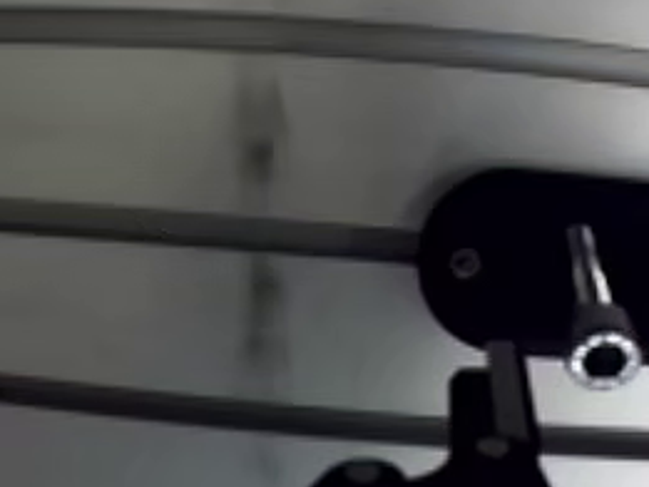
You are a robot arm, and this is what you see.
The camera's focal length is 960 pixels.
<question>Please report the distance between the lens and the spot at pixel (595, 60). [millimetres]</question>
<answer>227 mm</answer>
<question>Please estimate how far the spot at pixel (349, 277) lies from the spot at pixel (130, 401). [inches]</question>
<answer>2.9 in</answer>
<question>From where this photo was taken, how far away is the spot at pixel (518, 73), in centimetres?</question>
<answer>22.4 cm</answer>
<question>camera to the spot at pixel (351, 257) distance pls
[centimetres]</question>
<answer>24.0 cm</answer>
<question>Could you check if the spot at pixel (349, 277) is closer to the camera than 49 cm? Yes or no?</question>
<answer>Yes</answer>
